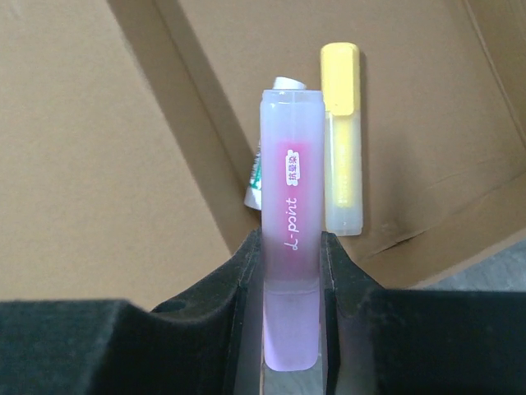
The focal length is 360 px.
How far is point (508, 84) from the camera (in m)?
0.216
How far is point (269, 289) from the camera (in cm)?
13.3
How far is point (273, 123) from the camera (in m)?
0.125
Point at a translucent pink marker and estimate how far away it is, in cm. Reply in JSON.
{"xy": [292, 177], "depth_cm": 12.8}
